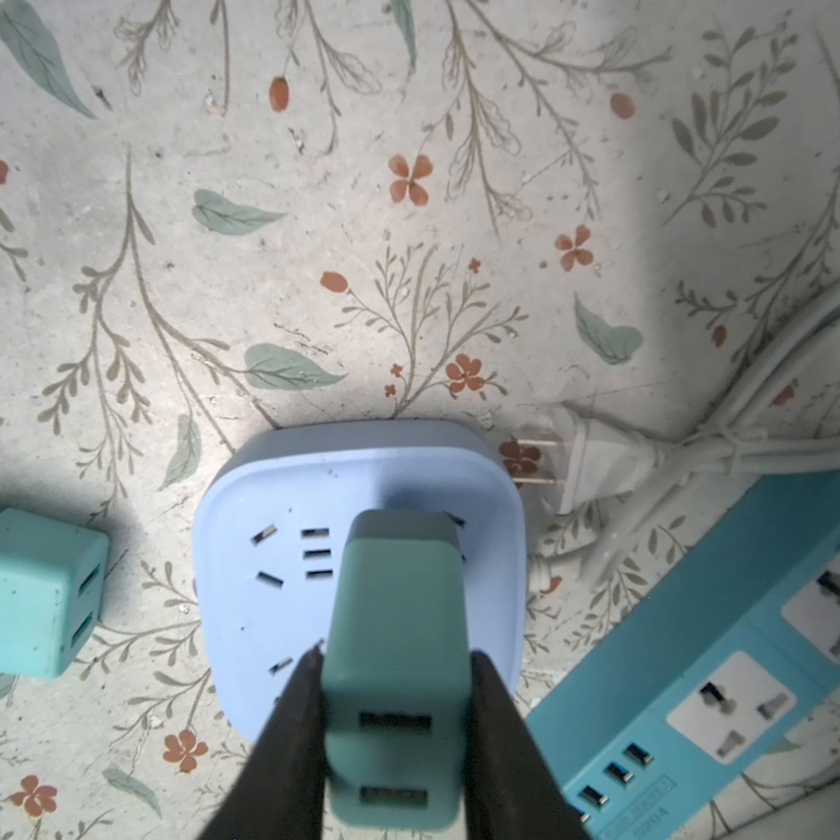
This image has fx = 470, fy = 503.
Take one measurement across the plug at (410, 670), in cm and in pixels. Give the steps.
Real span ≈ 2.5 cm
Edge pixels: (323, 666), (470, 673)
Apparent span = √((470 − 323)² + (673 − 666)²) = 147 px
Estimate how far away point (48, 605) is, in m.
0.141
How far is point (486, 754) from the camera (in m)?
0.071
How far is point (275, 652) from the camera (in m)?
0.144
